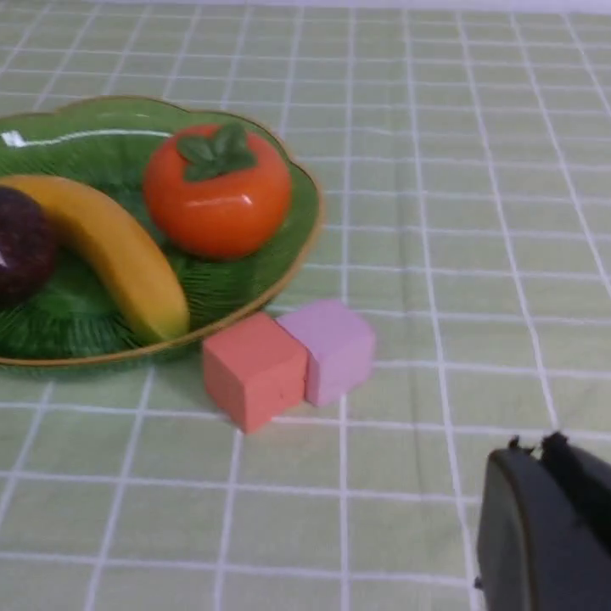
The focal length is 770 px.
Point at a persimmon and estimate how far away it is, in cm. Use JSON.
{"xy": [215, 181], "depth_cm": 40.1}
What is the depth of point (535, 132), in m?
0.53
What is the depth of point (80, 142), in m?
0.50
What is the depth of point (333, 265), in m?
0.44
